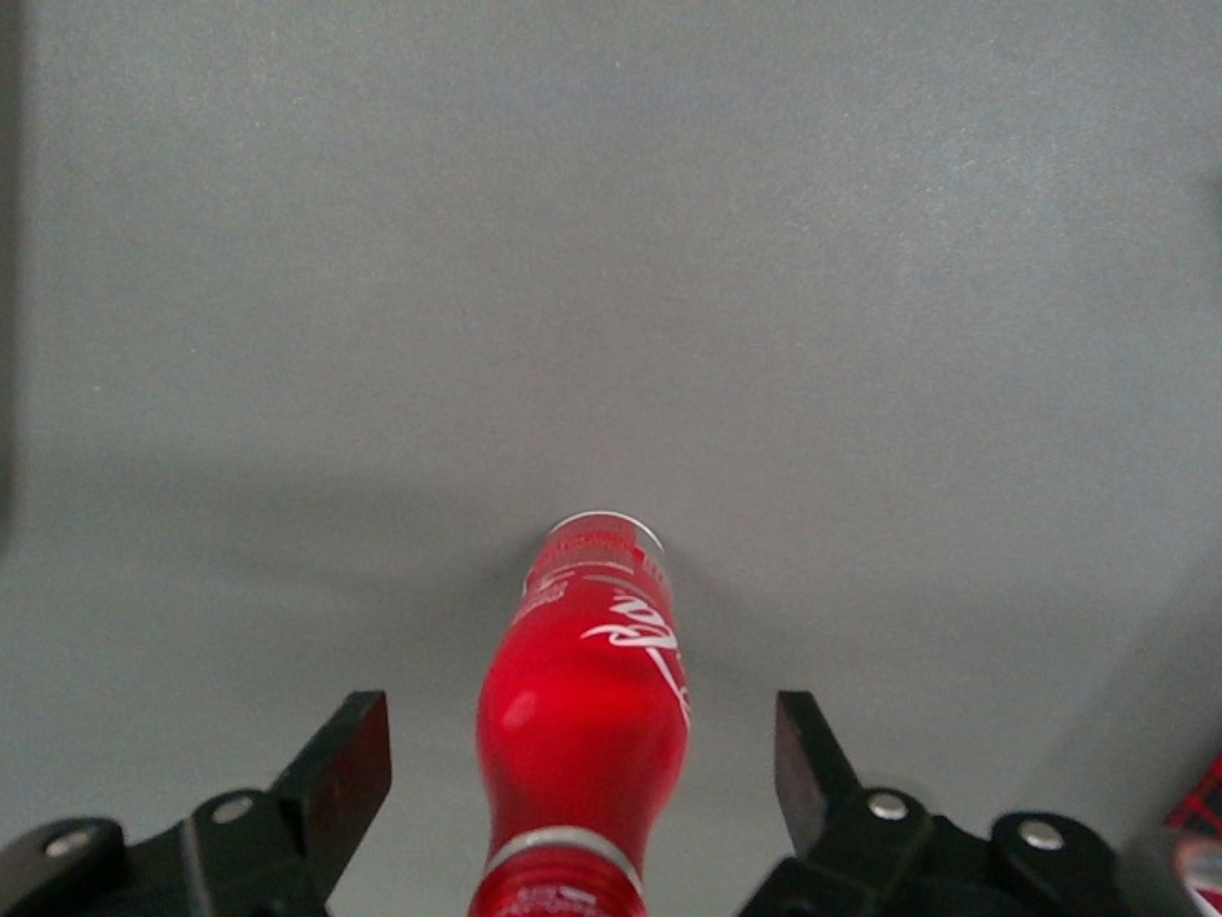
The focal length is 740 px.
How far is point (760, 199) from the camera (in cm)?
26.4
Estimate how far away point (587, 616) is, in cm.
18.4
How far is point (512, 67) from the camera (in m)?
0.26
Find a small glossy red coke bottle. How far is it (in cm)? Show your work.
Location: (585, 696)
Endpoints: (478, 712), (688, 720)
Size in the image = √((688 - 478)² + (720 - 712)²) = 210 px
True size ≈ 4.9 cm
Distance from the camera = focal length · true size / size in the image = 740 · 4.9 / 210 = 17.3 cm
